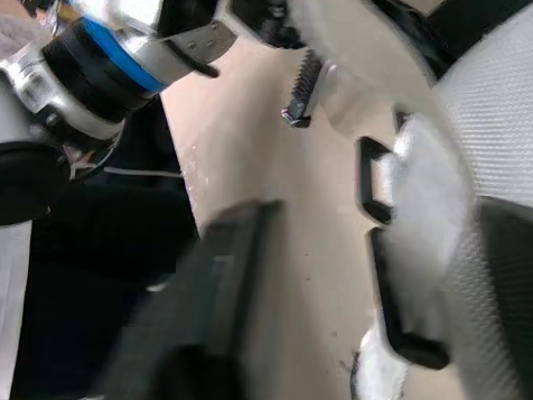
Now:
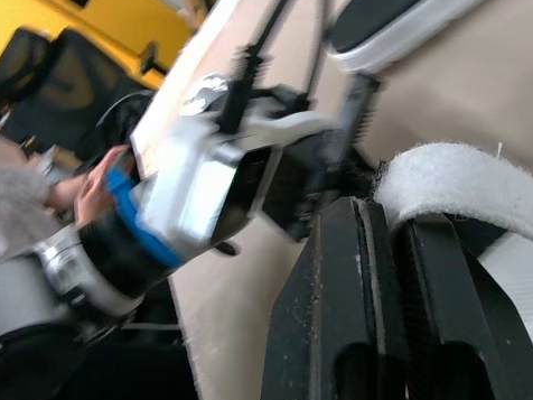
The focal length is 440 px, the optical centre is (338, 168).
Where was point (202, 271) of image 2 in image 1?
[195, 105]
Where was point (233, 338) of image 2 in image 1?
[225, 169]
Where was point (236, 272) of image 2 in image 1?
[230, 104]
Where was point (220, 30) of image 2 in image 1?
out of view
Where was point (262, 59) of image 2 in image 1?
out of view
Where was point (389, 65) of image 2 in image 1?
out of view
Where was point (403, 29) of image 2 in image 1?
out of view
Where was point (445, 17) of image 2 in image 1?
out of view
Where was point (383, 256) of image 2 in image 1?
on the gripper
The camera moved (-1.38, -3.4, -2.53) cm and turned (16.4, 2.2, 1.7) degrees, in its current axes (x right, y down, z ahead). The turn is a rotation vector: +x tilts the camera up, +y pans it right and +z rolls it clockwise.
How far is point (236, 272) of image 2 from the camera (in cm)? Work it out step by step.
Match in image 1: (230, 104)
Lens distortion: small
Without the rotation = (230, 104) rotated by (-16.4, -2.2, -1.7) degrees = (212, 234)
Parallax in y = 234 - 272 = -38 px
Pixels from centre = 234 - 168 = 66 px
Depth = (focal length * move down - pixels from centre * move ahead) / parallax = (440 * (-3.4) - 66 * (-2.53)) / (-38) = (-1496 - (-166.98)) / (-38) = -1329.02 / (-38) = 35.0 cm
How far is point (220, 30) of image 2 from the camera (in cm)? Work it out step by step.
Match in image 1: out of view, so can't triangulate
Estimated depth: about 68.6 cm
